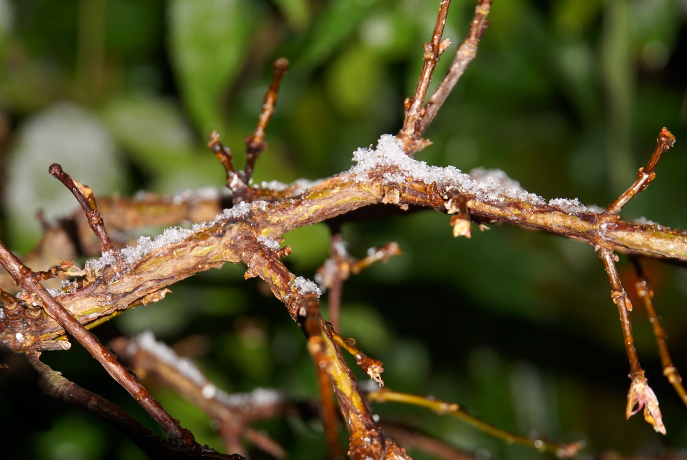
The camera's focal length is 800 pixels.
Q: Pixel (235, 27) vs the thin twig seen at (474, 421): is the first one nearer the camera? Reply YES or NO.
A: NO
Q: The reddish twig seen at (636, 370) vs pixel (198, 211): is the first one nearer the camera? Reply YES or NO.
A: YES
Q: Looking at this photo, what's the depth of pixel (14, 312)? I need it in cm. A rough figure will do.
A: 16 cm from the camera.
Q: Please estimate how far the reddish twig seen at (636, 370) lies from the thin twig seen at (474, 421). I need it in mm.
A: Roughly 70 mm in a straight line.
